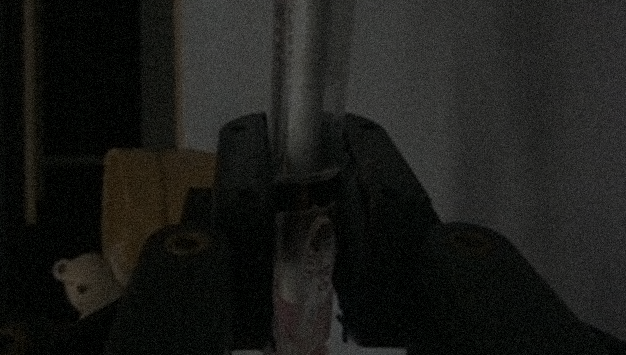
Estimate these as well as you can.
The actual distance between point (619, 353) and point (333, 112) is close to 45 mm.
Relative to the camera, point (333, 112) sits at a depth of 79 mm.
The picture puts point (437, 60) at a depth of 171 mm.
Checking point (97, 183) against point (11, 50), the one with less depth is point (11, 50).
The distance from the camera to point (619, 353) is 68 mm.
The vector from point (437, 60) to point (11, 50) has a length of 1226 mm.
